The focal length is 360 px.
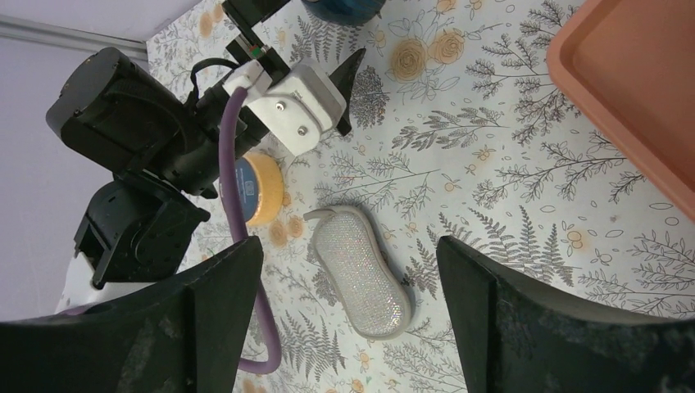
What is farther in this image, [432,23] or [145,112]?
[432,23]

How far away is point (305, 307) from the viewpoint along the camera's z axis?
0.48 metres

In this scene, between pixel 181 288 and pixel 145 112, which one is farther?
pixel 145 112

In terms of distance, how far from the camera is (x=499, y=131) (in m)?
0.29

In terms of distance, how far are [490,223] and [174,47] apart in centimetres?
62.6

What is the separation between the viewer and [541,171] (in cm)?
27.5

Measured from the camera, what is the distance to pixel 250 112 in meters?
0.28

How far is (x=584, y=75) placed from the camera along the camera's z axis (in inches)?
9.24

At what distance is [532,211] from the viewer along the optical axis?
28.2cm

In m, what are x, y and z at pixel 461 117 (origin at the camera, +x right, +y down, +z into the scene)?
(0.097, -0.073, 0.311)

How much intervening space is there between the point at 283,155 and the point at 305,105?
0.27m

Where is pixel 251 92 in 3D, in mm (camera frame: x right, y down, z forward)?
(-60, -65, 212)

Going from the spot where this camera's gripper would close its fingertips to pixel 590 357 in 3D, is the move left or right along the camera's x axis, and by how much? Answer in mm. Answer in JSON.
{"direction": "right", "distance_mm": 39}

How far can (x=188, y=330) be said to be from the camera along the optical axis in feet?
0.28

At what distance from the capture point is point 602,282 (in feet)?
0.84

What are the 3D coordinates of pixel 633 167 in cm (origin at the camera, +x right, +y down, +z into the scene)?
(19.2, -2.2, 23.7)

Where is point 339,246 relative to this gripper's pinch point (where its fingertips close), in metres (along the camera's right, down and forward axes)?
(-0.012, 0.033, 0.249)

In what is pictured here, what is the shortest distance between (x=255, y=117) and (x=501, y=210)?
0.711 ft

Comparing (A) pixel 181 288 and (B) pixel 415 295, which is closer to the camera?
(A) pixel 181 288

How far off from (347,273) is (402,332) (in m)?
0.09

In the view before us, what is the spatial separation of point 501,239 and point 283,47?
0.35 m

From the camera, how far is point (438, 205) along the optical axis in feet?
1.10

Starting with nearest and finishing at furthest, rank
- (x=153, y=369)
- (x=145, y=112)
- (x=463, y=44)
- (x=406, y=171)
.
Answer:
(x=153, y=369)
(x=145, y=112)
(x=463, y=44)
(x=406, y=171)

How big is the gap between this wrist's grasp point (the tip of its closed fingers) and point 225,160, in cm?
9.1

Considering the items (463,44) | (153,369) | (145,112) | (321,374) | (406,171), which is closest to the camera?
(153,369)

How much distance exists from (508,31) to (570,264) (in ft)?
0.62

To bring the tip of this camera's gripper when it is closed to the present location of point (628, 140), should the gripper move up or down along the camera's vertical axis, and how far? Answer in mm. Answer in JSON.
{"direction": "up", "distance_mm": 54}
